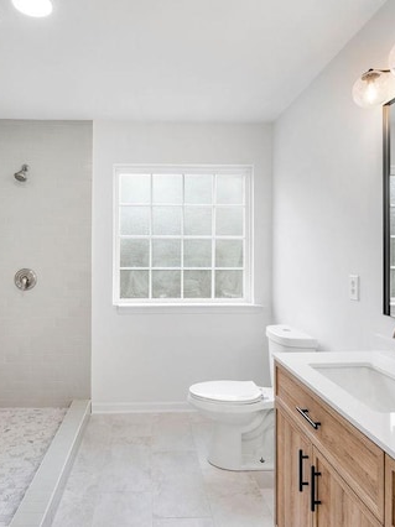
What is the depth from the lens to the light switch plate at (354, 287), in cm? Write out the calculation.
Edge pixels: (354, 274), (354, 300)
Actual size parallel to the image plane ≈ 13.0 cm
Size in the image = 300 − 274 = 26 px
Focal length ≈ 390 px
Depth = focal length × actual size ÷ size in the image = 390 × 13.0 ÷ 26 = 195.0 cm
